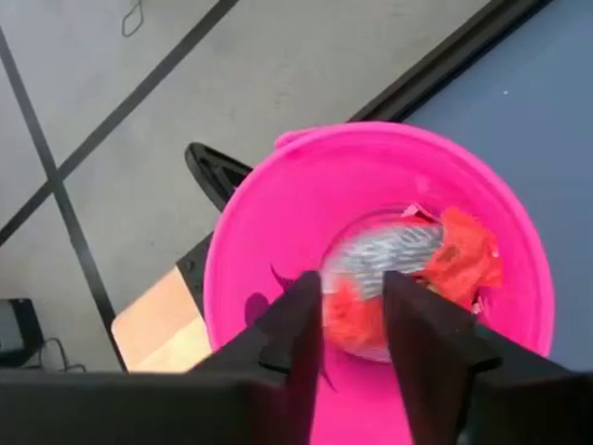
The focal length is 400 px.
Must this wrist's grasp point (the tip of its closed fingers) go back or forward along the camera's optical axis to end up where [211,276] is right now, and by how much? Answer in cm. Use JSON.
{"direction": "forward", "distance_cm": 8.2}

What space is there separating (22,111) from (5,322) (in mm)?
955

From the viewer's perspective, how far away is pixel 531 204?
0.24 meters

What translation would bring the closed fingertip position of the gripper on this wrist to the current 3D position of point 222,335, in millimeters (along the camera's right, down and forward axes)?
(-50, 33, 81)

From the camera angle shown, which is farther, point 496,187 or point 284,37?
point 284,37

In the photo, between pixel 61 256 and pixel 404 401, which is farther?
pixel 61 256

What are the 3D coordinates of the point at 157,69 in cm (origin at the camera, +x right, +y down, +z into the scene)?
(-53.1, -58.5, 156.1)

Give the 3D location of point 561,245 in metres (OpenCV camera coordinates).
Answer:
(0.160, 0.014, 0.232)

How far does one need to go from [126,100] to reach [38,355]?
108.8 cm

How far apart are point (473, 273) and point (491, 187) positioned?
0.03 meters

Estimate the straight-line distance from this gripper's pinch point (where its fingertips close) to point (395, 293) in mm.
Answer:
21

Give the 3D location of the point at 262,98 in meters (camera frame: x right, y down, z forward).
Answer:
(-0.111, -0.411, 1.337)

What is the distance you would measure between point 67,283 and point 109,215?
1.119 feet

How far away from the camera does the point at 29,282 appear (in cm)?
174.7

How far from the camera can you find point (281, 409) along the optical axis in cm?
5.3

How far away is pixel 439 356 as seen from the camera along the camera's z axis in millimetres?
67

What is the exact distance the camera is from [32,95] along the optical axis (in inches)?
74.30

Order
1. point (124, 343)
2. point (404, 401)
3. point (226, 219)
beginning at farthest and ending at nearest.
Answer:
1. point (124, 343)
2. point (226, 219)
3. point (404, 401)

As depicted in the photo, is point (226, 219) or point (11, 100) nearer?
point (226, 219)

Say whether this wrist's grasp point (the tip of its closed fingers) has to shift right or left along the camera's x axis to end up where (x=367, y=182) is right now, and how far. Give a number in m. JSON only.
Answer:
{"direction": "right", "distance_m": 0.022}

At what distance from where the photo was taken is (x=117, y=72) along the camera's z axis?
5.435 ft

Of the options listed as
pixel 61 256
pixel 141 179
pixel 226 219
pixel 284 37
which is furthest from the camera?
pixel 61 256

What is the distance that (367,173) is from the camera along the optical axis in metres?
0.20

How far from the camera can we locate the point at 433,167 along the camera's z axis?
0.17m

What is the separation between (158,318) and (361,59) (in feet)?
3.49

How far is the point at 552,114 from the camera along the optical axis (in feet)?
0.80

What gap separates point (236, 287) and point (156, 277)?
132.1cm
